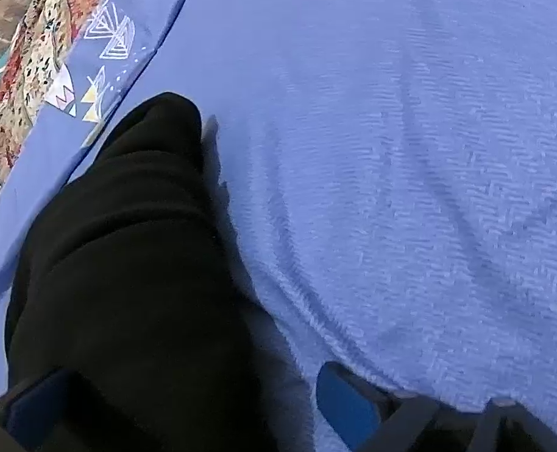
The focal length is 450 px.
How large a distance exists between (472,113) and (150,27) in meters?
0.45

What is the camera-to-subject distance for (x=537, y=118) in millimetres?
110

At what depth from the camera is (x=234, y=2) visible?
0.32m

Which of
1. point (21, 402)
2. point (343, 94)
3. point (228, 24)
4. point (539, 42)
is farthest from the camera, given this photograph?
point (228, 24)

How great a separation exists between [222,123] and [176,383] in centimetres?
17.7

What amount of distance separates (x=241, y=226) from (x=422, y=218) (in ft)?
0.29

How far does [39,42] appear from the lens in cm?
64.1

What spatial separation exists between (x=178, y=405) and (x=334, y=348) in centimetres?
5.5

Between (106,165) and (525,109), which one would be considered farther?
(106,165)

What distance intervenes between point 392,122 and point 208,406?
11.2 centimetres

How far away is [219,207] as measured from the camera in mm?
223

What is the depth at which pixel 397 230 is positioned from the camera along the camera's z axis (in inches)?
5.57

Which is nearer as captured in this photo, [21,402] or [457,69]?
[21,402]

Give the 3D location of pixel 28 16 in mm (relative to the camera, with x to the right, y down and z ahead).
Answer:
(-622, -577, 978)

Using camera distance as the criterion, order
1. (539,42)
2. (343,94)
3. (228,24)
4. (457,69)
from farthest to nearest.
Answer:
(228,24) → (343,94) → (457,69) → (539,42)

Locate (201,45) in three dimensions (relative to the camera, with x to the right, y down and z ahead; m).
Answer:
(-0.058, -0.150, 0.351)

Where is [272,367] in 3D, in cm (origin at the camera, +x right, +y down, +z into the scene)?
(-0.1, 5.1, 16.0)

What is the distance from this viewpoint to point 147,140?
0.20m

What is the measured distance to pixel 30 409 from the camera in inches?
3.53

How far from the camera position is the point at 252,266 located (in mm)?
186

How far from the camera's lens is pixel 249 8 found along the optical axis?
11.73 inches

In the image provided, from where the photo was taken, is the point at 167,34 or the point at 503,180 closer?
the point at 503,180

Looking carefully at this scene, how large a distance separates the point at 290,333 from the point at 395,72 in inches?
4.09
